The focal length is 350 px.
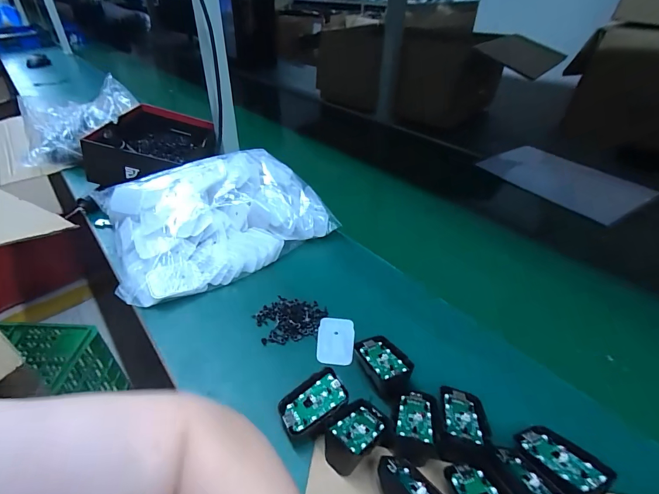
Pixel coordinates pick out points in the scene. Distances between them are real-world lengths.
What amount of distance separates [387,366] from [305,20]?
96.59 inches

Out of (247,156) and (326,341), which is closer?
(326,341)

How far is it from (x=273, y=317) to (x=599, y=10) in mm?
1792

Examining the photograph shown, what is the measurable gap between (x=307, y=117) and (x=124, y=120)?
0.753 m

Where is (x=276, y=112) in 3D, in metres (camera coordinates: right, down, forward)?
(-0.218, -0.537, 1.387)

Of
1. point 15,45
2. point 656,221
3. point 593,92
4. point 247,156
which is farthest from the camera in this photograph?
point 15,45

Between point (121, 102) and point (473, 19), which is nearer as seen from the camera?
point (121, 102)

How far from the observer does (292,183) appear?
24.52 inches

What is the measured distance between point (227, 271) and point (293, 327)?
5.44 inches

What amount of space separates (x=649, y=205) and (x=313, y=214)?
1.116m

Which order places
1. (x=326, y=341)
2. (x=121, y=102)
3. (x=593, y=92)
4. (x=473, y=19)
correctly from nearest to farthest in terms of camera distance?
(x=326, y=341) < (x=121, y=102) < (x=593, y=92) < (x=473, y=19)

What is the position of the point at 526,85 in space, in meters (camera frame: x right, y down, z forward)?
(0.710, -0.590, 1.318)

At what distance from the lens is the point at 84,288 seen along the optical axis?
1477 millimetres

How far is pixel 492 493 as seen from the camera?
1.002 feet

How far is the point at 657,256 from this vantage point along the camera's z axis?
1.118 meters

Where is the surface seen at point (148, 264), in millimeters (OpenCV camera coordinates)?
(-263, 25, 493)

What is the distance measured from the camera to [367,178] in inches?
40.38

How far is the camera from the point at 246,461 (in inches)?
9.88

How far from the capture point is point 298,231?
0.594 metres

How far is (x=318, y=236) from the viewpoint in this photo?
611mm

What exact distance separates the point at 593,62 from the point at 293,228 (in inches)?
48.76

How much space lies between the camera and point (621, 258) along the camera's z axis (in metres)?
1.171

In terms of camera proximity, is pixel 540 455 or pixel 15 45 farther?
pixel 15 45
